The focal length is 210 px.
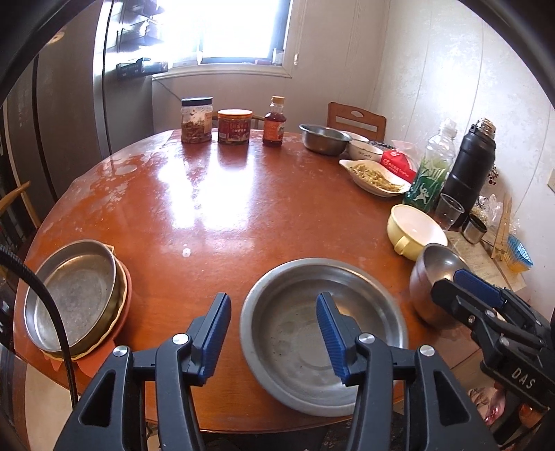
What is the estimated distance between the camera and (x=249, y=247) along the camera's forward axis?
27.0 cm

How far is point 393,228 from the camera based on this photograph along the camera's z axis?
0.939 feet

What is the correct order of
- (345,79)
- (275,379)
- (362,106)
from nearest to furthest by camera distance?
(275,379) → (345,79) → (362,106)

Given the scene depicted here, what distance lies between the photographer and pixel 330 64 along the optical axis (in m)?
1.02

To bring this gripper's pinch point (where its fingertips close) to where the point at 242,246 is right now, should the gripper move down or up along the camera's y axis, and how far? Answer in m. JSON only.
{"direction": "up", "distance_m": 0.030}

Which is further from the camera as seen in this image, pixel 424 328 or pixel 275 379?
pixel 424 328

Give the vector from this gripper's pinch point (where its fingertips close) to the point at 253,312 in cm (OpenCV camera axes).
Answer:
(-1.7, 2.0, 2.8)

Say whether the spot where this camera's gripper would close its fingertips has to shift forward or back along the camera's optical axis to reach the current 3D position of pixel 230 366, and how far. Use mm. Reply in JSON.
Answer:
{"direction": "forward", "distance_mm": 30}

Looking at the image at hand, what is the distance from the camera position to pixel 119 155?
470mm

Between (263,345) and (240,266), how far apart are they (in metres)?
0.10

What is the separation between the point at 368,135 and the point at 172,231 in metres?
1.35

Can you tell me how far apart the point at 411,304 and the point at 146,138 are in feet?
2.80

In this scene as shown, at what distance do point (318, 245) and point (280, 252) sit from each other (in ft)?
0.19

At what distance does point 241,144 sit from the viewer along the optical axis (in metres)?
0.57

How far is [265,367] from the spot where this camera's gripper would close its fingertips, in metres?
0.05

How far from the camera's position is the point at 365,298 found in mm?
197

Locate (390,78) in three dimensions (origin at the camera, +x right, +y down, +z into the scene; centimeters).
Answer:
(76.5, -108.4, 93.8)

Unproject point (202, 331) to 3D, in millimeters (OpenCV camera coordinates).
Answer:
(-32, 39, 83)

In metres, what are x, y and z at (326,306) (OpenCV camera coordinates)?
(0.027, 0.033, 0.106)

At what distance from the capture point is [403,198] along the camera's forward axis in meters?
0.45

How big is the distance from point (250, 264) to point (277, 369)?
0.415 ft

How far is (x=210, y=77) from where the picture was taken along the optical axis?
3.316 ft

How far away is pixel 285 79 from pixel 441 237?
53.11 inches

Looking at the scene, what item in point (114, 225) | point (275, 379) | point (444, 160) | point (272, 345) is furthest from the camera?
point (444, 160)

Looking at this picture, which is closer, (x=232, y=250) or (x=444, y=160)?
(x=232, y=250)

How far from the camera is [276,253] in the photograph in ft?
0.88

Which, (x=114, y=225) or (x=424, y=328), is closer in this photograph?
(x=424, y=328)
